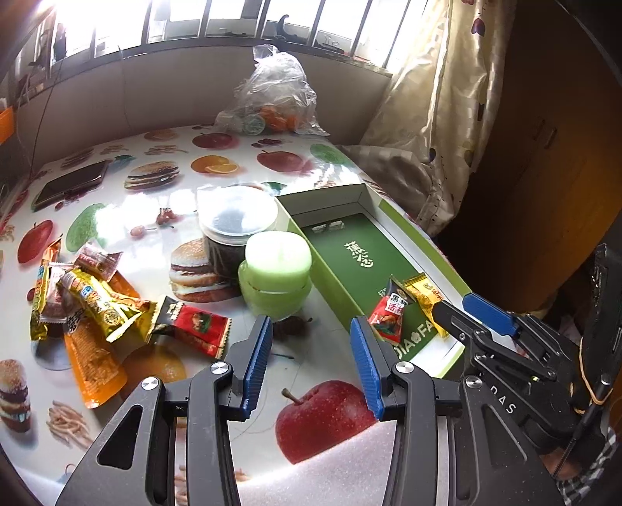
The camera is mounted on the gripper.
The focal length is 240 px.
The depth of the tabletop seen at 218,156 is 36.5 cm.
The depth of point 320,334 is 20.5 cm.
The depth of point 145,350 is 15.3 cm.
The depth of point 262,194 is 21.7 cm.
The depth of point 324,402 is 16.6 cm.
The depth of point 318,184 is 36.6 cm.
